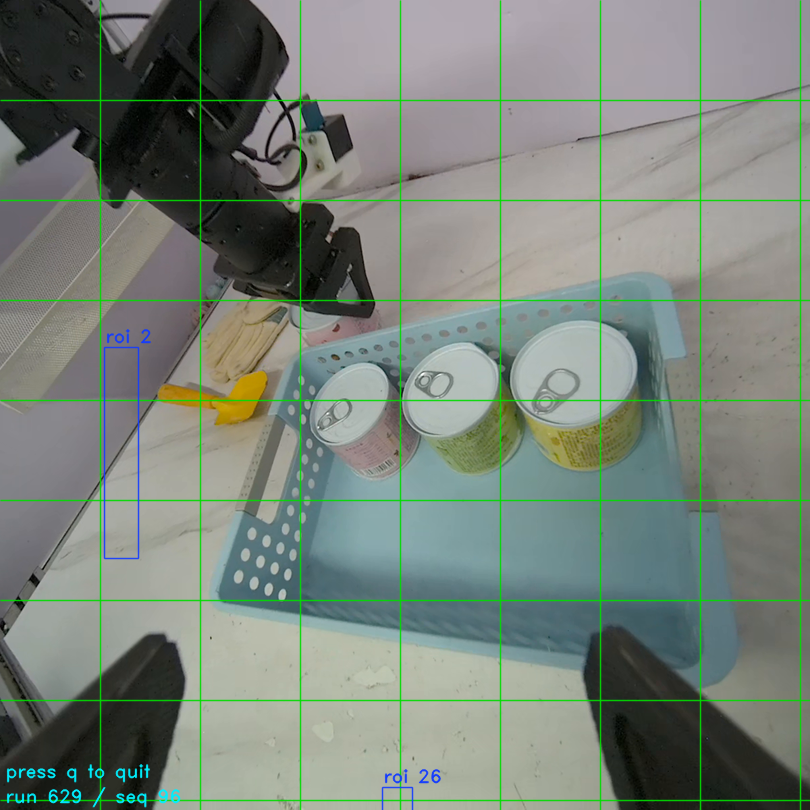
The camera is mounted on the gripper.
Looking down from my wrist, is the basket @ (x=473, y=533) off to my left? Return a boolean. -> false
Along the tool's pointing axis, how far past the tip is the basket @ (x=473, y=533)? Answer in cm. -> 19.2
